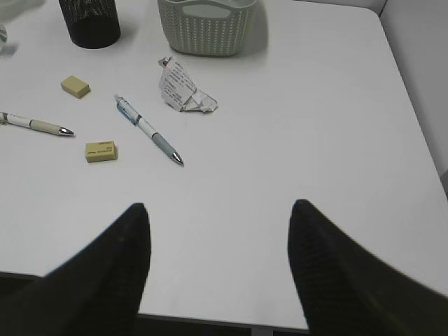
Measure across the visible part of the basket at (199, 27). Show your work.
Actual size ≈ 12.7 cm
Opposite edges: (163, 28), (250, 28)
Size in pixels = 250 - 163 = 87 px
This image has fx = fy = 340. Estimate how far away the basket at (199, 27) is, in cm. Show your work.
Distance from the camera = focal length · actual size / size in pixels = 340 · 12.7 / 87 = 49.6 cm
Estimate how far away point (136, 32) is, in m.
0.56
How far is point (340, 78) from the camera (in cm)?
52.3
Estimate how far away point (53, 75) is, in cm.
48.6
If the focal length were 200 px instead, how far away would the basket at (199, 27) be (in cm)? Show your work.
Distance from the camera = focal length · actual size / size in pixels = 200 · 12.7 / 87 = 29.2 cm
